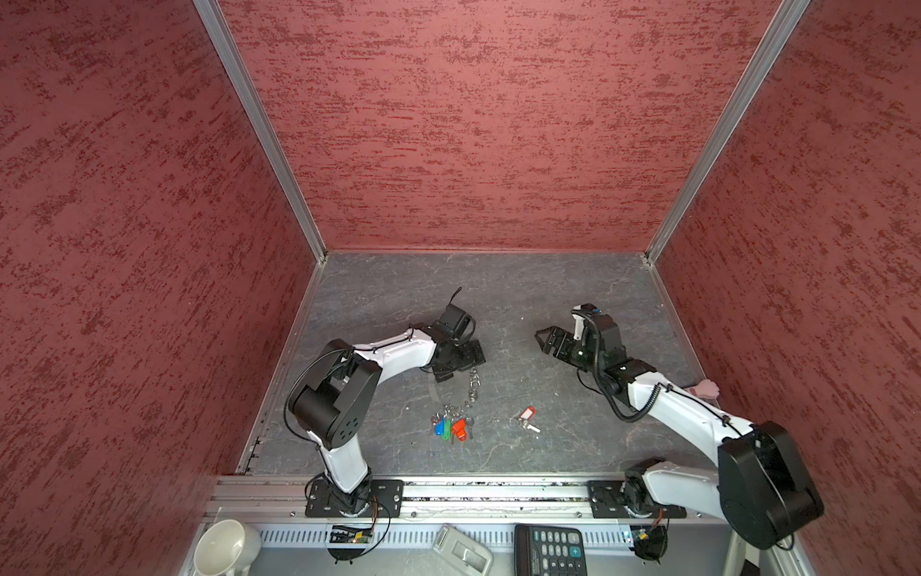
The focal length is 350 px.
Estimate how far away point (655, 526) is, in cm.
72.4
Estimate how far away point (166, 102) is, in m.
0.641
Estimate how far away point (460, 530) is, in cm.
72.1
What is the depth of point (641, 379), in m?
0.609
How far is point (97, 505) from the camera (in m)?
0.521
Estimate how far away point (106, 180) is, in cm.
53.4
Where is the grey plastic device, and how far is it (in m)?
(468, 554), 0.681 m
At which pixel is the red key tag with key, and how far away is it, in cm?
(528, 414), 87.2 cm
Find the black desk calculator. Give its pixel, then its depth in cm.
(538, 550), 67.5 cm
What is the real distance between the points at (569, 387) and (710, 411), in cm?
44.5
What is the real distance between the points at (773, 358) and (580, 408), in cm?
43.8
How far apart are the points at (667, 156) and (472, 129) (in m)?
0.561
